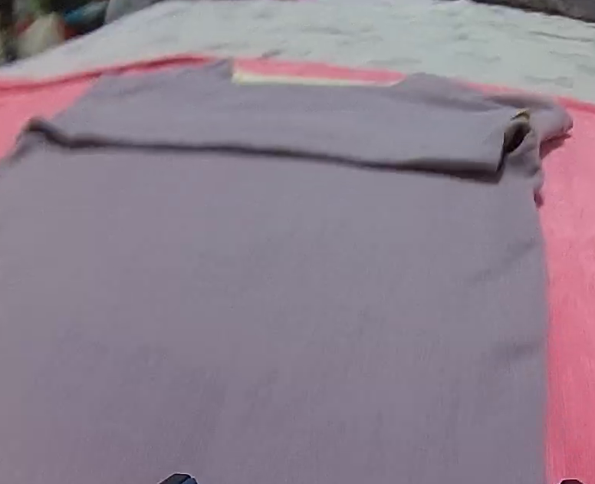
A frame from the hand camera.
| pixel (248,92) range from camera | 18 in |
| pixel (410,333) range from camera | 8 in |
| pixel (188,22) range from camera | 34 in |
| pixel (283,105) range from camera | 16 in |
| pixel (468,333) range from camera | 8 in |
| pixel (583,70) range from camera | 23 in |
